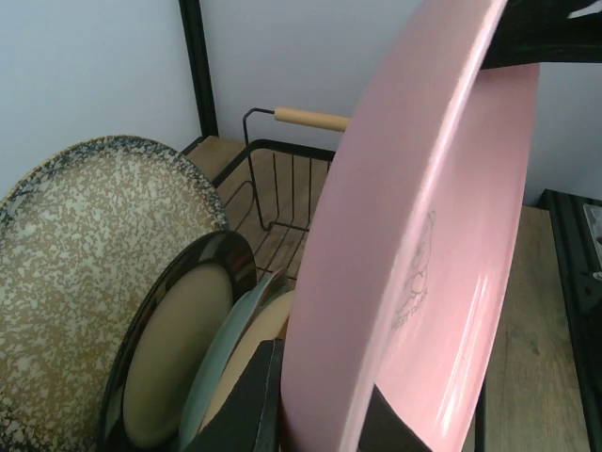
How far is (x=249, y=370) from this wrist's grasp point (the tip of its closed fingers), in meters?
0.02

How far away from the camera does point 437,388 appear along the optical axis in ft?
0.61

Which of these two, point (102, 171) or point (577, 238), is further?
point (577, 238)

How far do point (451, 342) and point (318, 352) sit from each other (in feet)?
0.50

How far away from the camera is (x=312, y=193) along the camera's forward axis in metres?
0.67

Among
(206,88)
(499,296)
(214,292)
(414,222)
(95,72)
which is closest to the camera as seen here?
(414,222)

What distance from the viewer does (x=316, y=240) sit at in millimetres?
70

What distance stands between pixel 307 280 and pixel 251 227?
1.780 feet

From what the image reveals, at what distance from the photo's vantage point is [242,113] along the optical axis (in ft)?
2.74

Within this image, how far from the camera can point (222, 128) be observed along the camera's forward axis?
0.89m

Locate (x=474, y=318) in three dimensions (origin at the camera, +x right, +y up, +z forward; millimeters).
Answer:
(93, -49, 200)

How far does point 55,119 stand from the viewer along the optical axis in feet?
1.71

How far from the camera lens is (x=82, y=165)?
27.4cm

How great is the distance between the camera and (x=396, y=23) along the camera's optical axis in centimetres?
61.1

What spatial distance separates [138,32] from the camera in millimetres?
628

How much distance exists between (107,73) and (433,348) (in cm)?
63.8

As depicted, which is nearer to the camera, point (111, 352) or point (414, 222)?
point (414, 222)

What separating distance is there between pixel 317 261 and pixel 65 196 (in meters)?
0.27

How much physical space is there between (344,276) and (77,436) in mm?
319

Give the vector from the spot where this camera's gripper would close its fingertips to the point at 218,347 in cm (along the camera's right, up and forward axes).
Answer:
(-6.0, -4.7, 16.1)

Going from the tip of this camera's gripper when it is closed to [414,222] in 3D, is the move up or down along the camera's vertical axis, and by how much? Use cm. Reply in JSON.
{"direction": "up", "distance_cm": 3.6}

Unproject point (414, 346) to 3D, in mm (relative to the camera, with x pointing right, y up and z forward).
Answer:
(51, -55, 172)

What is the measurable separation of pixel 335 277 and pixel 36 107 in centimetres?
59.0

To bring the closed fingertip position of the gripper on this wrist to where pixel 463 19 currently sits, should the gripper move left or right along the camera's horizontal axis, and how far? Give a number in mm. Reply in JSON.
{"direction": "right", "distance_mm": 26}

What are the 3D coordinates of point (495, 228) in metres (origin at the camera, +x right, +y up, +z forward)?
(0.101, 0.000, 0.195)

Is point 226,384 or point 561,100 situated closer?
point 226,384

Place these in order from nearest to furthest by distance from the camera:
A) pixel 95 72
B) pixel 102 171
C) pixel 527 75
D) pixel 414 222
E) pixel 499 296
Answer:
pixel 414 222 → pixel 527 75 → pixel 499 296 → pixel 102 171 → pixel 95 72
